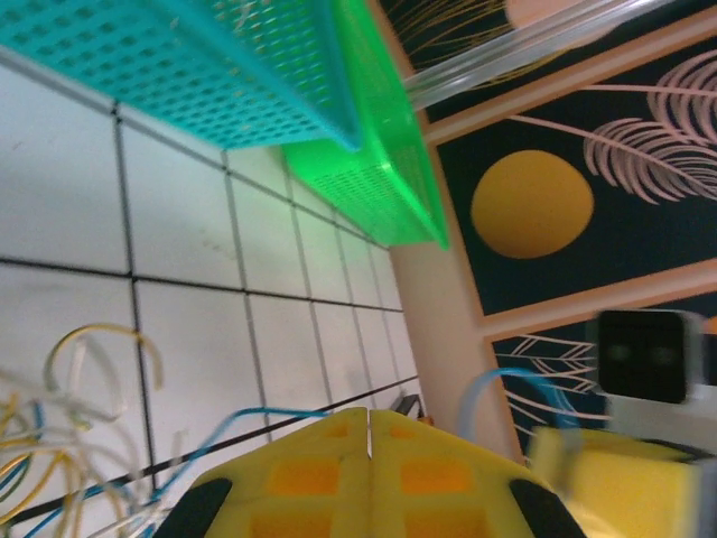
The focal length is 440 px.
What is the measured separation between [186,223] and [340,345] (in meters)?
0.22

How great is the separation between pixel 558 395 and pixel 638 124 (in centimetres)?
42.0

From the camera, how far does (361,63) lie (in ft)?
1.91

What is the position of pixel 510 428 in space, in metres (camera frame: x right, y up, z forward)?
(0.234, -0.239, 0.670)

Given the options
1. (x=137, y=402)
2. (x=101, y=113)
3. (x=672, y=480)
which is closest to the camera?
(x=672, y=480)

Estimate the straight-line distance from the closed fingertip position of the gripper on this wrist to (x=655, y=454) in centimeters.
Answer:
11.3

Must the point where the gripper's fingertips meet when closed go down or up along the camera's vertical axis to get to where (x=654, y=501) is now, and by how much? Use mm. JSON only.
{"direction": "down", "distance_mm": 34}

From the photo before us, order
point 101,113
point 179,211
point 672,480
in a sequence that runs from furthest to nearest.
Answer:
point 179,211 → point 101,113 → point 672,480

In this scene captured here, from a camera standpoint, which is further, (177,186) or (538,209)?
(538,209)

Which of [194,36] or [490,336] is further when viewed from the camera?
[490,336]

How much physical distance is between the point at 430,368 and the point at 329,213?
0.34 m

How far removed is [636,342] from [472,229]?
1.786 feet

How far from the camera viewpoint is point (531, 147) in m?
0.71

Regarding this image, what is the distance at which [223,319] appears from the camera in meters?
0.30

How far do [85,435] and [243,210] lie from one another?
0.683 ft

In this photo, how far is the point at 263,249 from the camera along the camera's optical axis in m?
0.37

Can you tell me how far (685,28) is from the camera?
25.48 inches

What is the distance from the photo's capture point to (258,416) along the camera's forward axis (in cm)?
30.4

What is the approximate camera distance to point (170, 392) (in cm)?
24.2

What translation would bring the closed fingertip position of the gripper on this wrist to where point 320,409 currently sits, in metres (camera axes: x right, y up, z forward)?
(-0.032, -0.085, 0.288)

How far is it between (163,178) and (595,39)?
719 millimetres

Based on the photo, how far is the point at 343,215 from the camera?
0.56 m

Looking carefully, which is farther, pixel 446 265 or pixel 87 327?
pixel 446 265

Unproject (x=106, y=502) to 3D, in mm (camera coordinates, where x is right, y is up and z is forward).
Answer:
(-110, -102, 193)

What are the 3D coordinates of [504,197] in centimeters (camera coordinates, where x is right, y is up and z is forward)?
(24.2, 12.0, 72.2)

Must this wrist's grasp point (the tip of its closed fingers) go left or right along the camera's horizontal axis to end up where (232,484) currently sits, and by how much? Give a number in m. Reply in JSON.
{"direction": "left", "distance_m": 0.019}

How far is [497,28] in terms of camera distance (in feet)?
2.28
